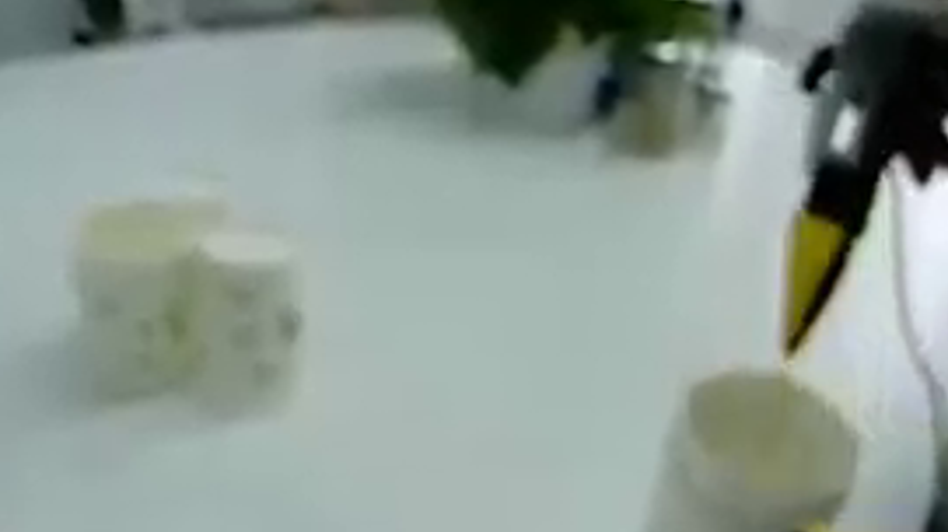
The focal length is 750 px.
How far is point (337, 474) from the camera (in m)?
0.34
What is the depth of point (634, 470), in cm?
35.1
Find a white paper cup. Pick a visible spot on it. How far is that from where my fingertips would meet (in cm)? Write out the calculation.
Where the fingertips would meet: pixel (359, 517), depth ≈ 12.4 cm
White paper cup: pixel (246, 271), depth ≈ 34.5 cm
Ahead = object depth - fingertip depth = 34.5 - 12.4 = 22.1 cm
Right of the fingertips ≈ -5.7 cm
Down from the fingertips ≈ -3.1 cm
Total distance = √(ahead² + right² + down²) = √(22.1² + (-5.7)² + (-3.1)²) = 23.0 cm
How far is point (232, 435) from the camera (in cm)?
35.7
